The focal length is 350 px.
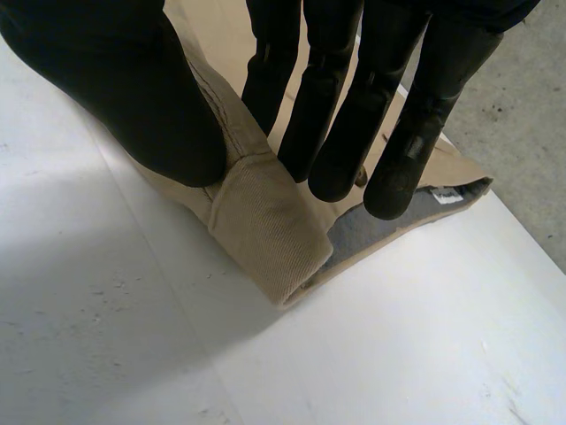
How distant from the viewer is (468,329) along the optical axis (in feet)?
0.75

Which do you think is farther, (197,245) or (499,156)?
(499,156)

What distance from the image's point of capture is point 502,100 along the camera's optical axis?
0.50m

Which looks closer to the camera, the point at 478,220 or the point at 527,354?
the point at 527,354

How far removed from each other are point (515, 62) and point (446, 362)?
47.7cm

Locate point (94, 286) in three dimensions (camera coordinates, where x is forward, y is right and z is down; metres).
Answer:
(0.109, -0.059, 0.024)

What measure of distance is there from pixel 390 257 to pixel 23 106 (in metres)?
0.20

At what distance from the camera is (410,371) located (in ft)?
0.56

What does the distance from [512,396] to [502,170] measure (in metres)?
0.40

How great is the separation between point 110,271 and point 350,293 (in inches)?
4.52

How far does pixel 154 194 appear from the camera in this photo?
144mm

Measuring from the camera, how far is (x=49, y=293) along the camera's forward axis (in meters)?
0.10

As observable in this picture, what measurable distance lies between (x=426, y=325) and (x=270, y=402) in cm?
12.2

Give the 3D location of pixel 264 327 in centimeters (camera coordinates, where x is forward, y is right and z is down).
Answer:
(13.8, -0.6, 4.6)

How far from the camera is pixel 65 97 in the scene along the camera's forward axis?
5.75 inches

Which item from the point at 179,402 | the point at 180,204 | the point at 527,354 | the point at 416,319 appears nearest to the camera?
the point at 179,402

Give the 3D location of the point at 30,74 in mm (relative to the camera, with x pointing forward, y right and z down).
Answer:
(142, -103, -56)

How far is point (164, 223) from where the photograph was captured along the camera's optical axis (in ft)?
0.45

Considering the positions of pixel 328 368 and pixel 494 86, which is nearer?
pixel 328 368

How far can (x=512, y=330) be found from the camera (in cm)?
26.8

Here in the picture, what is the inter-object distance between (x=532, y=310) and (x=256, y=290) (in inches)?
12.15

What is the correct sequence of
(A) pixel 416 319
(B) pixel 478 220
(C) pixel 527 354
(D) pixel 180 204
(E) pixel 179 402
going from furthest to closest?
(B) pixel 478 220, (C) pixel 527 354, (A) pixel 416 319, (D) pixel 180 204, (E) pixel 179 402

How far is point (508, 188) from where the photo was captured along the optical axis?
1.694 feet
